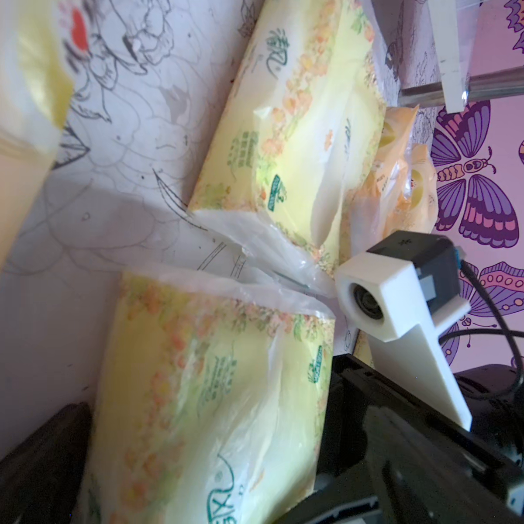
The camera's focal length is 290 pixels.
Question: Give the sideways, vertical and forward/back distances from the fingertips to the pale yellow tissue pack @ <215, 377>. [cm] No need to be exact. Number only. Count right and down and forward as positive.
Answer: [0, -2, 0]

